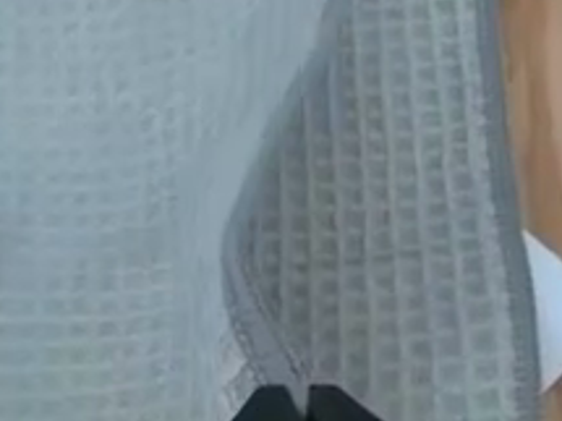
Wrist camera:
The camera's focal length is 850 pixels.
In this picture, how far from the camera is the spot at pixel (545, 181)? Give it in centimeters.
In this image, the depth of the spot at pixel (545, 181) is roughly 22.7 centimeters.
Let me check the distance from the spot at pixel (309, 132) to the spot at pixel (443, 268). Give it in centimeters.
The 3D distance between the spot at pixel (309, 132) and the spot at pixel (443, 268) comes to 5.2 centimeters.
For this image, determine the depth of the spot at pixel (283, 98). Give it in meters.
The spot at pixel (283, 98) appears at a camera distance of 0.238 meters.
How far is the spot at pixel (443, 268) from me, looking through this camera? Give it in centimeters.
Seen from the camera, the spot at pixel (443, 268) lies at a depth of 21.9 centimeters.
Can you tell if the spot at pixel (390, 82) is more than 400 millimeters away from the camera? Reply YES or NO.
NO
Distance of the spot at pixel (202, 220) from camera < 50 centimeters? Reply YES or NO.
YES
